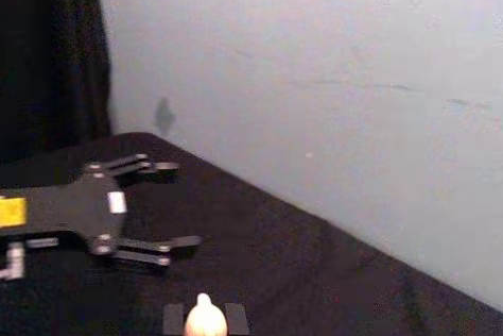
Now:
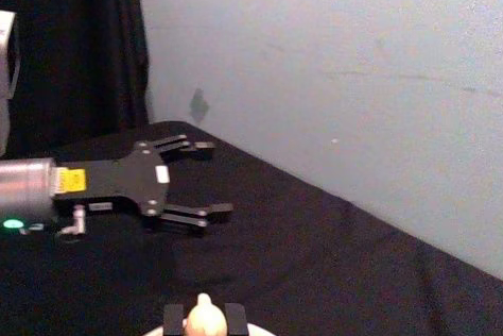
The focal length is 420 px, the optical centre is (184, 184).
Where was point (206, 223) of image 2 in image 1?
[168, 260]
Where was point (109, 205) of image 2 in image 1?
[54, 241]
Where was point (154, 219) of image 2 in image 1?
[106, 258]
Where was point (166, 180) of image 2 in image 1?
[121, 209]
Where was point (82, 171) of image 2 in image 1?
[20, 201]
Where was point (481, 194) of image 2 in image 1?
[470, 214]
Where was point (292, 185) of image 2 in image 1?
[265, 202]
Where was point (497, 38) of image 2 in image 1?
[487, 46]
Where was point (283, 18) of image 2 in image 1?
[253, 23]
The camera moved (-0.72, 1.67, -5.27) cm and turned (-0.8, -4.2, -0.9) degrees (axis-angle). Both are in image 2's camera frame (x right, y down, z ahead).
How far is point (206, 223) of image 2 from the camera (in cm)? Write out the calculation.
In image 1: (168, 260)
Lens distortion: small
Without the rotation = (168, 260) rotated by (0.8, 4.2, 0.9) degrees = (198, 254)
Parallax in y = 254 − 223 = 31 px
Pixels from centre = 254 − 184 = 70 px
Depth = (focal length × move down − pixels from centre × move ahead) ÷ parallax = (420 × 1.67 − 70 × (-5.27)) ÷ 31 = (701.4 − (-368.9)) ÷ 31 = 1070.3 ÷ 31 = 34.5 cm
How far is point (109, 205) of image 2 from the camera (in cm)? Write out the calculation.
In image 1: (54, 241)
Lens distortion: small
Without the rotation = (54, 241) rotated by (0.8, 4.2, 0.9) degrees = (86, 232)
Parallax in y = 232 − 205 = 27 px
Pixels from centre = 232 − 184 = 48 px
Depth = (focal length × move down − pixels from centre × move ahead) ÷ parallax = (420 × 1.67 − 48 × (-5.27)) ÷ 27 = (701.4 − (-252.96)) ÷ 27 = 954.36 ÷ 27 = 35.3 cm
